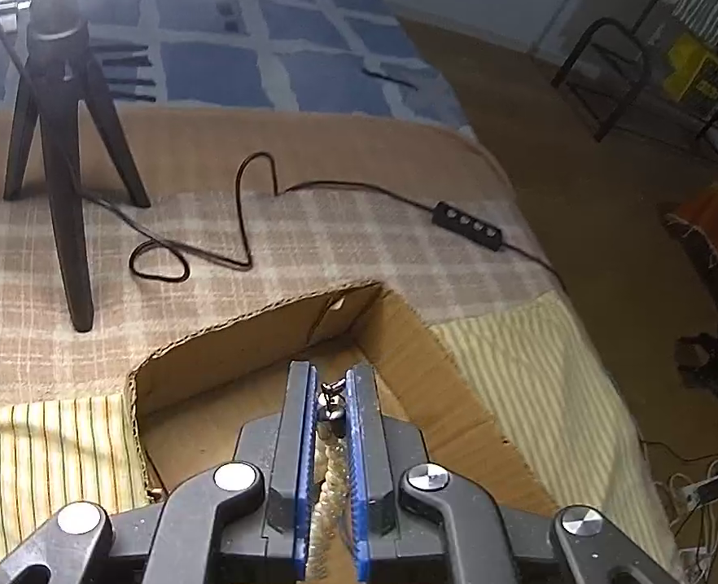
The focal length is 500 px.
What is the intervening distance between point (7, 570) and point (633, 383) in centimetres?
112.8

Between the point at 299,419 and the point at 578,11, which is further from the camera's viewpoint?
the point at 578,11

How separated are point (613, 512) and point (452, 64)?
1477mm

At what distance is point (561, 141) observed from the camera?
1.474 metres

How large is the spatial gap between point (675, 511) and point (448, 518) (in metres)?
1.013

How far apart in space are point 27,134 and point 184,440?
20.9 cm

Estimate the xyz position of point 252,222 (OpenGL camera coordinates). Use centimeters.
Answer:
(-8.0, 5.2, -37.2)

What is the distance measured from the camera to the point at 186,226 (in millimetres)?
348

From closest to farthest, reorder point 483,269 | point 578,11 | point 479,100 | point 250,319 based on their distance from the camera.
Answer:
point 250,319, point 483,269, point 479,100, point 578,11

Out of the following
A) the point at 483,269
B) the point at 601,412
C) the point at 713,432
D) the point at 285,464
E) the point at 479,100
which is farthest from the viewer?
the point at 479,100

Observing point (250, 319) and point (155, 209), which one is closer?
point (250, 319)

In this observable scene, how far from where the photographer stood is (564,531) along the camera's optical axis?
6.8 centimetres

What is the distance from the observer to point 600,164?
1.500 m

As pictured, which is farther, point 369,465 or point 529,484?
point 529,484

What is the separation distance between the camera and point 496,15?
5.554 feet

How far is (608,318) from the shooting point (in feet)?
3.457

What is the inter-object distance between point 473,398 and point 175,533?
23.4 cm

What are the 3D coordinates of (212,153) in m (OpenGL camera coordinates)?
(-0.123, 0.115, -0.397)

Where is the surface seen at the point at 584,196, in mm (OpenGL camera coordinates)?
(652, 263, -1328)

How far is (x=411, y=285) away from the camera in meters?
0.399

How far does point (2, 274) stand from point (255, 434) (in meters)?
0.276

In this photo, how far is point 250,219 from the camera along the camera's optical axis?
37.4cm

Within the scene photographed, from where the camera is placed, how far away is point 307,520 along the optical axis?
3.05 inches
